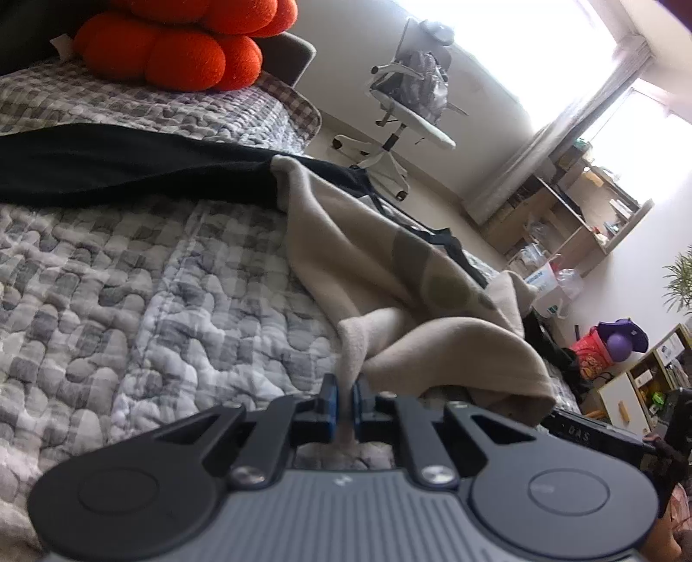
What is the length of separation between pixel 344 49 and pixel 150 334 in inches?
85.70

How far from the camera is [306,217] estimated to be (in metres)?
0.214

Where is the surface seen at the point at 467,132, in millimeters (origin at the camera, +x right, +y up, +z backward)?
(923, 1288, -2026)

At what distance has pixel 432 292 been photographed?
22.6 cm

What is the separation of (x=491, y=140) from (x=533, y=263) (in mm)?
1008

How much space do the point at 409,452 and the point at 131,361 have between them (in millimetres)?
127

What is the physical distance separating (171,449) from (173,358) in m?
0.084

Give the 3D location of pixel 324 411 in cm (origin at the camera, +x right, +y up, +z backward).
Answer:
(-0.6, -3.3, -10.0)

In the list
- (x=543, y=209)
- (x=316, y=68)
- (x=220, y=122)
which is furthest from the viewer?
(x=543, y=209)

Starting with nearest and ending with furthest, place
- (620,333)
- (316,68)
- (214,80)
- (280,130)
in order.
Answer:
(214,80)
(280,130)
(620,333)
(316,68)

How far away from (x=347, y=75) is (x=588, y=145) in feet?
6.567

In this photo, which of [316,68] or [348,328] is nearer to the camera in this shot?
[348,328]

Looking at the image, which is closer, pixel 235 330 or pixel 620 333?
pixel 235 330

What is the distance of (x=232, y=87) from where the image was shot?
42.1cm

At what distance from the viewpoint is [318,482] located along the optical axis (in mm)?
58

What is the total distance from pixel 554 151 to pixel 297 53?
238.6 centimetres

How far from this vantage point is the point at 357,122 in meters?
1.954

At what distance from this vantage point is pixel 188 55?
30.6 centimetres

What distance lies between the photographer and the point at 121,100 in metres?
0.264

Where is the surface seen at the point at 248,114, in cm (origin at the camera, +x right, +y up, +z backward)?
(-14.3, 29.1, -41.5)

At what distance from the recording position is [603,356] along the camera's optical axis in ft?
4.329

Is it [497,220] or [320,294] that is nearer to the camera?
[320,294]

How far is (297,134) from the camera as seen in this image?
0.631 m
